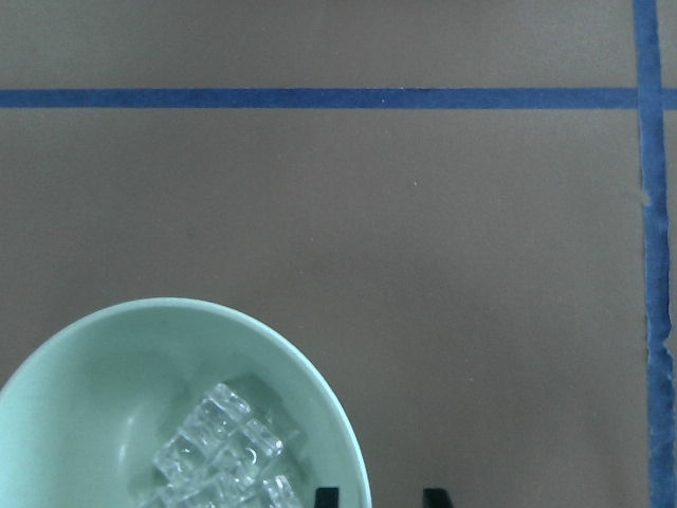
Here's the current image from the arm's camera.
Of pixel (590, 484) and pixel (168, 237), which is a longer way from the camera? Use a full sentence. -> Measured from the camera, the farther of pixel (590, 484) and pixel (168, 237) is pixel (168, 237).
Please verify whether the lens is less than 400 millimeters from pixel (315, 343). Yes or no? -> yes
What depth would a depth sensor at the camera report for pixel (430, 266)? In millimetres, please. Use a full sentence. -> In camera coordinates, pixel (430, 266) has a depth of 206 millimeters.
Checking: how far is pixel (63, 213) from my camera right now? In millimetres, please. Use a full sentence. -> Pixel (63, 213) is at a depth of 233 millimeters.
